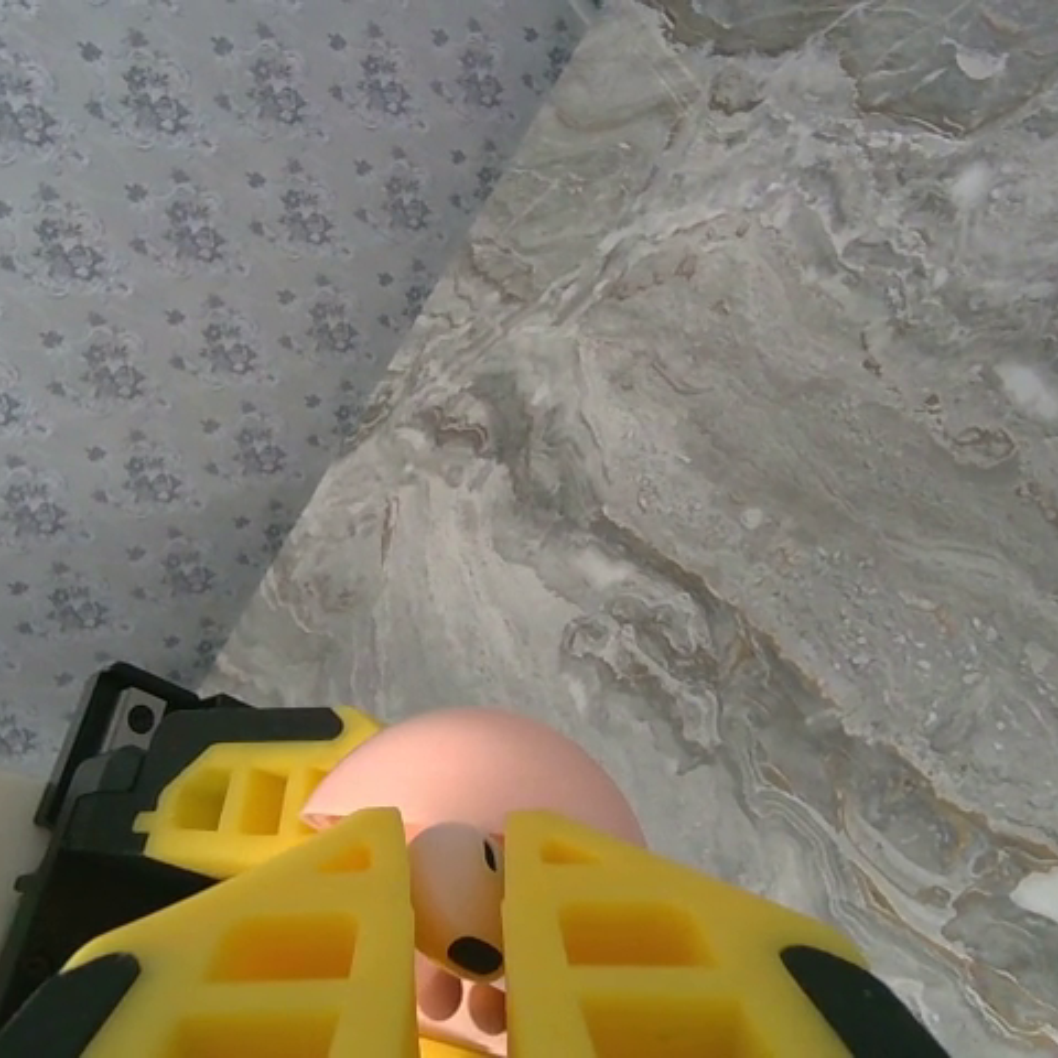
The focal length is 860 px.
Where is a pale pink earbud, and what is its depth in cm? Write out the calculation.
Pixel: (457, 860)
Endpoints: (453, 822), (462, 974)
Size in the image = √((462 − 453)² + (974 − 822)²) = 152 px
Actual size ≈ 1.4 cm
Distance = focal length × actual size ÷ size in the image = 860 × 1.4 ÷ 152 = 7.9 cm
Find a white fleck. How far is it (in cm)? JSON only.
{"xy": [1054, 893], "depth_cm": 25.8}
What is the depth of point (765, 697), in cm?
34.8
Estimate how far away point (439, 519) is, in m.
0.547
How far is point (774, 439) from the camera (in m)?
0.393
